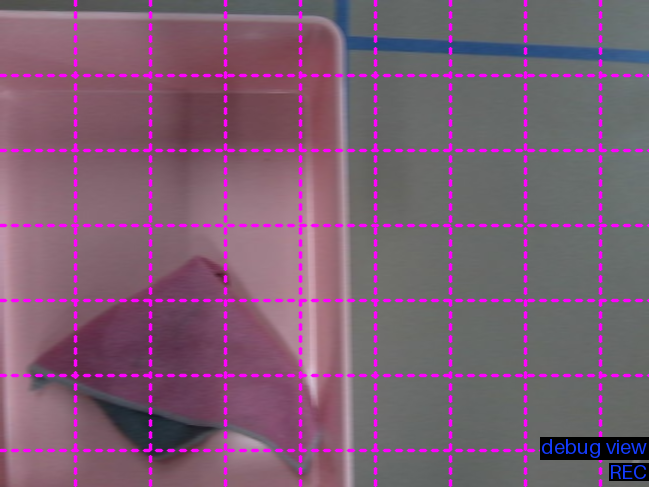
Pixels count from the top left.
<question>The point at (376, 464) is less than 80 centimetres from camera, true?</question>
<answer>yes</answer>
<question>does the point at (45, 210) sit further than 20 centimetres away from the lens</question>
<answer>yes</answer>
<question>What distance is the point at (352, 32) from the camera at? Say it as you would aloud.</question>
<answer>thirty-six centimetres</answer>
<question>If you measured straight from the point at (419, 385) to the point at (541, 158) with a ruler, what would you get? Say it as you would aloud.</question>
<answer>twenty-one centimetres</answer>
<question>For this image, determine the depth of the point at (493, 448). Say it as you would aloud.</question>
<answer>thirty-seven centimetres</answer>
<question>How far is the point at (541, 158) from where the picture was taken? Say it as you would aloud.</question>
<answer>thirty-eight centimetres</answer>
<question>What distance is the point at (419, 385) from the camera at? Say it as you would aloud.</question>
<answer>thirty-seven centimetres</answer>
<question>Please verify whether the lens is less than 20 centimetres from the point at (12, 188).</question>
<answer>no</answer>
